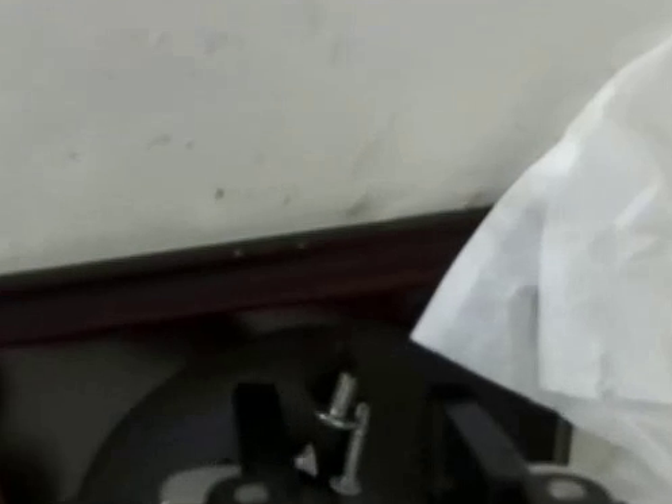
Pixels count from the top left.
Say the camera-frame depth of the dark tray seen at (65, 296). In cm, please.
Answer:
16.0 centimetres
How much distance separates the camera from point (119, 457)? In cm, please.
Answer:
17.2 centimetres
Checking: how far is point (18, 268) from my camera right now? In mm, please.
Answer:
162 millimetres
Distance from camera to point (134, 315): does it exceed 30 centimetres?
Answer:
Nope
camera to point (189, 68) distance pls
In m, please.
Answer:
0.157 metres
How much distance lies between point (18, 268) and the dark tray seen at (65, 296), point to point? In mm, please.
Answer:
10 millimetres
